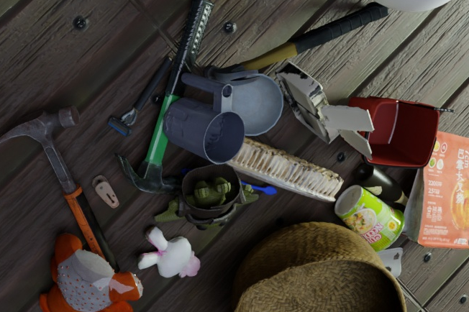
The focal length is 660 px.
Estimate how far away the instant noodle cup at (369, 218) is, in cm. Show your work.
Edges: (342, 191), (397, 238)
Physical size across the view ≈ 13.7 cm
Size in pixels = √((397 - 342)² + (238 - 191)²) = 72 px
Distance from the camera = focal length · physical size / size in pixels = 660 · 13.7 / 72 = 125.6 cm
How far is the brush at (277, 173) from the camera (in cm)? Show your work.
Edges: (237, 152), (339, 190)
Physical size across the view ≈ 18.9 cm
Size in pixels = √((339 - 237)² + (190 - 152)²) = 109 px
Distance from the camera = focal length · physical size / size in pixels = 660 · 18.9 / 109 = 114.4 cm
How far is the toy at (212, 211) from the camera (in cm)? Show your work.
Edges: (154, 219), (259, 196)
Physical size across the view ≈ 17.6 cm
Size in pixels = √((259 - 154)² + (219 - 196)²) = 107 px
Distance from the camera = focal length · physical size / size in pixels = 660 · 17.6 / 107 = 108.6 cm
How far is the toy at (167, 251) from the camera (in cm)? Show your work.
Edges: (140, 255), (197, 273)
Physical size across the view ≈ 10.3 cm
Size in pixels = √((197 - 140)² + (273 - 255)²) = 60 px
Distance from the camera = focal length · physical size / size in pixels = 660 · 10.3 / 60 = 113.3 cm
